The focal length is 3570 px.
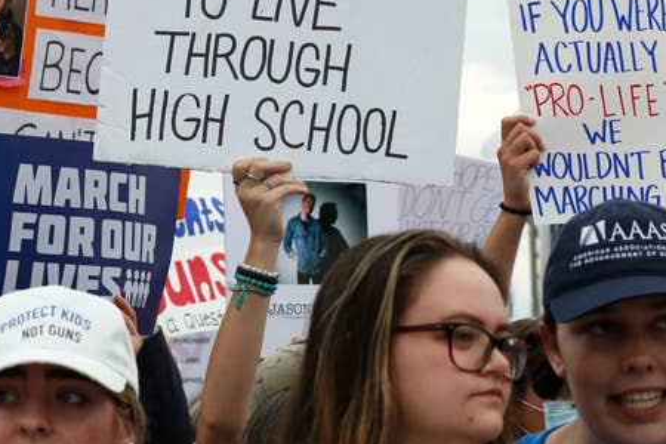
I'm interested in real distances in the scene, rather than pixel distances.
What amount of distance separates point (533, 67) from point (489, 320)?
4.83m

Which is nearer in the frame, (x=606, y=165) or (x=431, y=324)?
(x=431, y=324)

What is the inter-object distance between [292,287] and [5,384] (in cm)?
869

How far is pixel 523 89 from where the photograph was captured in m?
10.9

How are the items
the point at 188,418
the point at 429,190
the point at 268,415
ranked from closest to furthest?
the point at 268,415
the point at 188,418
the point at 429,190

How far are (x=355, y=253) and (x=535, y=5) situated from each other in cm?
489

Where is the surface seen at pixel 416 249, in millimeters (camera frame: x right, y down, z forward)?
(150, 49, 6423)

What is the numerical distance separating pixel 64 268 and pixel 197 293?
7.89 m

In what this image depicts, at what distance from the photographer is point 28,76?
38.0ft

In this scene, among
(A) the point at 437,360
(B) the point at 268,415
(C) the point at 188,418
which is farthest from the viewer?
(C) the point at 188,418

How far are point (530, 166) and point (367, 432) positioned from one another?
4134mm

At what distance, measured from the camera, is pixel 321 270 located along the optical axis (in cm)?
1592

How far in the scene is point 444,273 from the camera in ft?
20.7

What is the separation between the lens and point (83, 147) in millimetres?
10572

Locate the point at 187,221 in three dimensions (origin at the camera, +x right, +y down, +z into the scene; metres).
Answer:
(-0.77, 0.00, 18.82)

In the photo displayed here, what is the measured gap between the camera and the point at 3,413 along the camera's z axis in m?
6.73

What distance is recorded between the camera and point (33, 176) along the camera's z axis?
10344 mm

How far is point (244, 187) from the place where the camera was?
8.92 m

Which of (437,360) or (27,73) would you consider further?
(27,73)

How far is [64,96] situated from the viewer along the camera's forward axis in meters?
11.6

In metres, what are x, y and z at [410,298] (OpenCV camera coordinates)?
(0.14, 0.13, 6.25)

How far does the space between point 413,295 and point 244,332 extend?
62.3 inches
